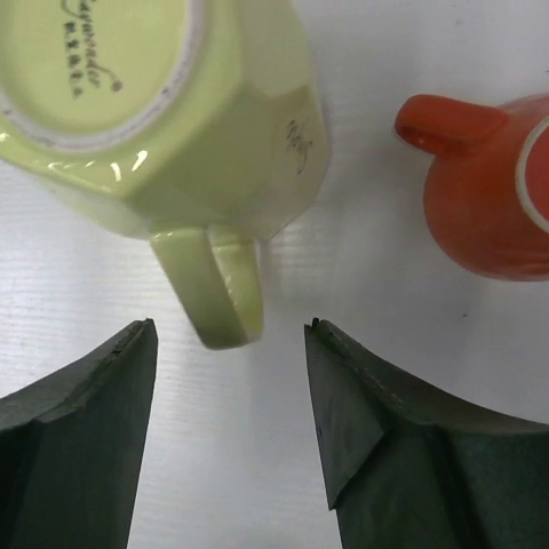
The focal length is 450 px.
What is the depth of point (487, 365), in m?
0.172
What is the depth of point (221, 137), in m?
0.087
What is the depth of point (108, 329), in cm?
20.7
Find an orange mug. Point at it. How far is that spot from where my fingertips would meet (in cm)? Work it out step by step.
Where the fingertips would meet: at (230, 333), depth ≈ 14.9 cm
Orange mug: at (511, 195), depth ≈ 12.1 cm
Ahead = object depth - fingertip depth = 12.1 - 14.9 = -2.8 cm
Right of the fingertips ≈ 7.7 cm
Down from the fingertips ≈ -4.1 cm
Distance = √(ahead² + right² + down²) = √((-2.8)² + 7.7² + (-4.1)²) = 9.2 cm
